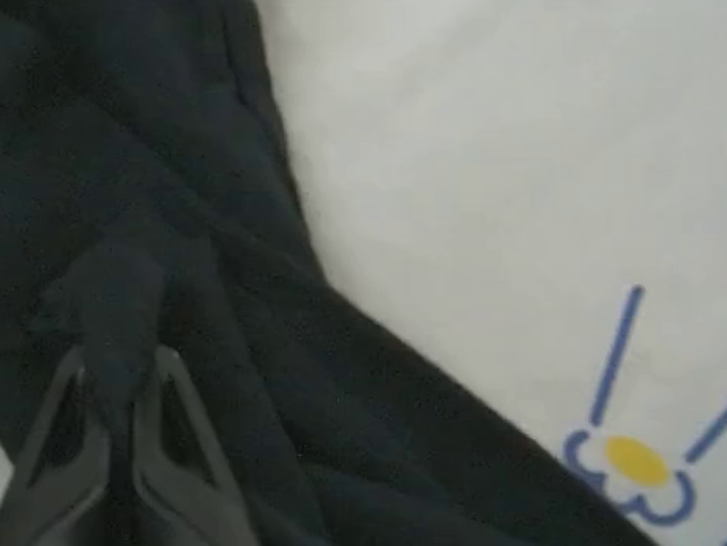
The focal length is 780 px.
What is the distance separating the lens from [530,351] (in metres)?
0.123

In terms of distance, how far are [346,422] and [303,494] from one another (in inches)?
0.49

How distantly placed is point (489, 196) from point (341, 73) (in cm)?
3.0

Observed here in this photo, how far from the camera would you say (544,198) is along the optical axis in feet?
0.421

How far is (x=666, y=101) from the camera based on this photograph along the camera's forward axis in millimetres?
135

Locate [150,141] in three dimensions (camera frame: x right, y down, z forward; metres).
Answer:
(-0.033, -0.021, 0.121)

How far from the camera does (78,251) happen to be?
11.4 centimetres

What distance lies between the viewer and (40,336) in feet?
0.360

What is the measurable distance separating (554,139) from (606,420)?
42mm

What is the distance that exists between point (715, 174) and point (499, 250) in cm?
3.3

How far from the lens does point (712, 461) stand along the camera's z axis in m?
0.123

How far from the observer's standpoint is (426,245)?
0.124 m

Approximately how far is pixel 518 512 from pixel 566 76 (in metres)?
0.066

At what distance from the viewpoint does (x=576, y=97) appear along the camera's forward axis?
0.437ft

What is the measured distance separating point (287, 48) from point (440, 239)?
3.9cm

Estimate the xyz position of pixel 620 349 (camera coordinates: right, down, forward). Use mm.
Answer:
(34, 11, 125)

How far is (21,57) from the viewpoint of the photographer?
0.119 meters

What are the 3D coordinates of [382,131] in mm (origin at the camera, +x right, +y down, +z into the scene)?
(2, -22, 128)
